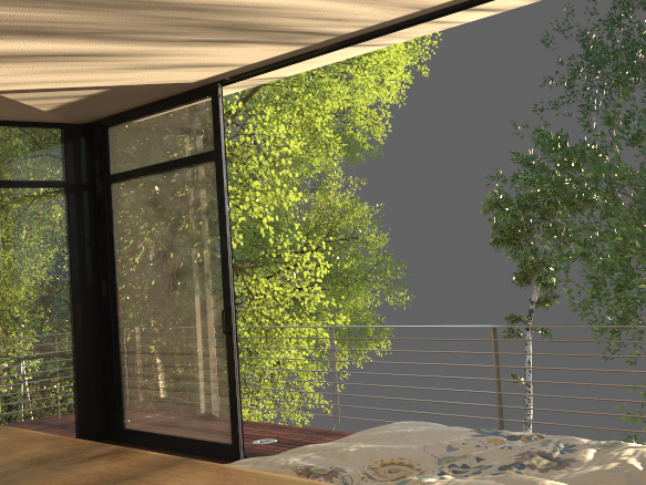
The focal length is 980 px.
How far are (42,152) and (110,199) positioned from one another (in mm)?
626

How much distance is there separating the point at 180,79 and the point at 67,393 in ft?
9.76

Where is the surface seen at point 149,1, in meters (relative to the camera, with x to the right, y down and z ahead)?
(-0.61, -0.85, 3.50)

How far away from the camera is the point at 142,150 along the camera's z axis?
7.40m

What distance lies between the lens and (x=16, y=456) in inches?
62.9

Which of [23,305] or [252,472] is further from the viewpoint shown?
[23,305]

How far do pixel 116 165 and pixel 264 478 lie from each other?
264 inches

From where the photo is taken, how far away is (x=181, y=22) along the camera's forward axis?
13.3 feet

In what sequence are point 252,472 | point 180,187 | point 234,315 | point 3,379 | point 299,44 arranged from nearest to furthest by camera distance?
point 252,472 < point 299,44 < point 234,315 < point 180,187 < point 3,379

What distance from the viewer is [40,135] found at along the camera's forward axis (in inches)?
308

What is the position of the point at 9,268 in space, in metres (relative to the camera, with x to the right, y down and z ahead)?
(-2.30, 0.18, 7.63)

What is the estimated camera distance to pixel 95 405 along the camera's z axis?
7965 millimetres

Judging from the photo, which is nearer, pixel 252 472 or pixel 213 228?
pixel 252 472

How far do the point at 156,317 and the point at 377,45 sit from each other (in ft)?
8.55

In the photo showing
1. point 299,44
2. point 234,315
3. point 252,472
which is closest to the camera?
point 252,472

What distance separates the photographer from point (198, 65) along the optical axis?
18.3ft

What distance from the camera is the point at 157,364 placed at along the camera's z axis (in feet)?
24.0

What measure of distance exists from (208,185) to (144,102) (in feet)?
3.02

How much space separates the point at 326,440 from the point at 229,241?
5.22ft

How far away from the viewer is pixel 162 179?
719cm

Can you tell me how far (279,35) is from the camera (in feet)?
16.1

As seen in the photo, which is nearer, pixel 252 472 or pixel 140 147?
pixel 252 472

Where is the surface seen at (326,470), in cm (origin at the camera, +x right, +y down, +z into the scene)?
(1, 70, 307)
